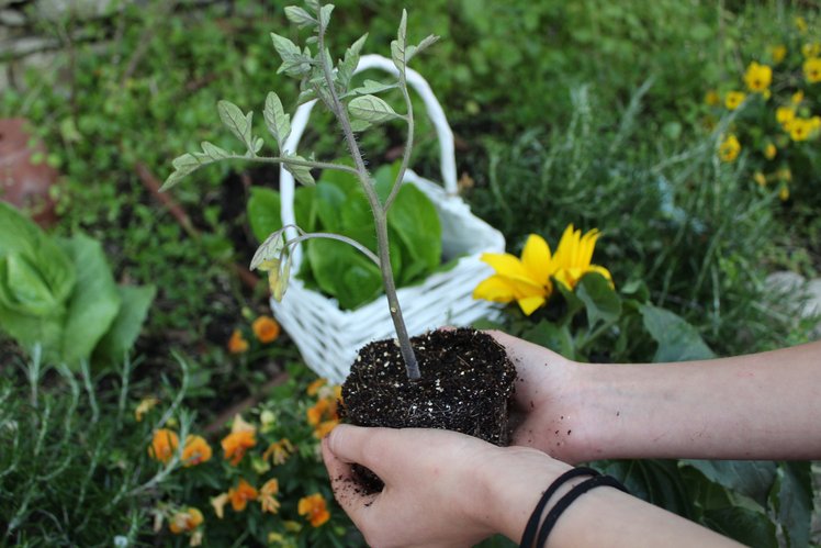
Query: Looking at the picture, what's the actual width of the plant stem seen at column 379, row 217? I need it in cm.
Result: 0.6 cm
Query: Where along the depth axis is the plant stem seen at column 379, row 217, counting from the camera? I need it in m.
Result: 0.712 m
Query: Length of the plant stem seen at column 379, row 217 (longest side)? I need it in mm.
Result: 218 mm
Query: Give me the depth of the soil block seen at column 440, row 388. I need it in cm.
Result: 74.4 cm
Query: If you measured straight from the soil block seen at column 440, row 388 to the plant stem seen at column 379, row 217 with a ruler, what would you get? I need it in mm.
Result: 114 mm
